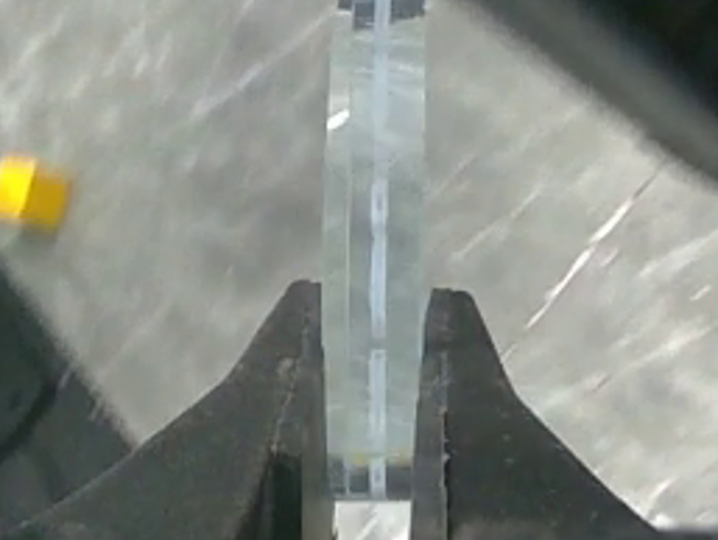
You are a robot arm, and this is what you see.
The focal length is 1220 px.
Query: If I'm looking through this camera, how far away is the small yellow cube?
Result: 577 millimeters
